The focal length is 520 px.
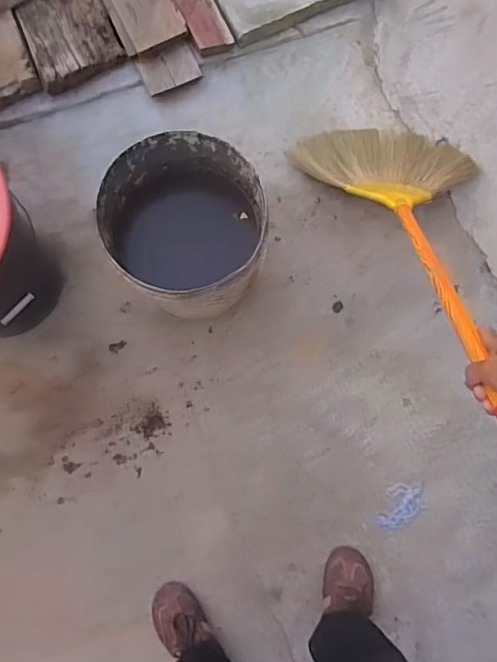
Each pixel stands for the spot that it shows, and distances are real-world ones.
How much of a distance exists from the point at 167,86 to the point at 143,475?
88.5cm

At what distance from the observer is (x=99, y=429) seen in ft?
3.65

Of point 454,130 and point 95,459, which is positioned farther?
point 454,130

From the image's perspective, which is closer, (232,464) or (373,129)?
(232,464)

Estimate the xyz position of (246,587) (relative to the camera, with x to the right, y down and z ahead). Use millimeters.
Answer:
(-7, 509, 1092)

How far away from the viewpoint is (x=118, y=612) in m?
1.09

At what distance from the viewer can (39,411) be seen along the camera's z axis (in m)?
1.10

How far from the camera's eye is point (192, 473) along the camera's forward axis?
111.5 cm

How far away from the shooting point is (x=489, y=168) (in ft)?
4.05

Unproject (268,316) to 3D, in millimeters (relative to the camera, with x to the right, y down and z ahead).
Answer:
(42, -34, 1152)

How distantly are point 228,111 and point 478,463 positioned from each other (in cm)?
96.0

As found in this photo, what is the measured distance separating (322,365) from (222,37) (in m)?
0.80

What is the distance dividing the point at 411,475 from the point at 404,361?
0.769 feet

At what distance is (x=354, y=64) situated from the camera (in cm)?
126.2

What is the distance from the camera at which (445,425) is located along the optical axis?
45.21 inches

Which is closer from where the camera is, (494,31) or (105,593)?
(105,593)

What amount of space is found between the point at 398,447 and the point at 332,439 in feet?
0.45

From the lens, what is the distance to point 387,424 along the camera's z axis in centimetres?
115.2

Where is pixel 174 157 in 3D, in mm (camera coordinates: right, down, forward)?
(-135, -315, 916)

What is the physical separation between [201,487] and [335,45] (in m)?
1.09

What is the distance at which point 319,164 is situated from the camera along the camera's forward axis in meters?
1.14
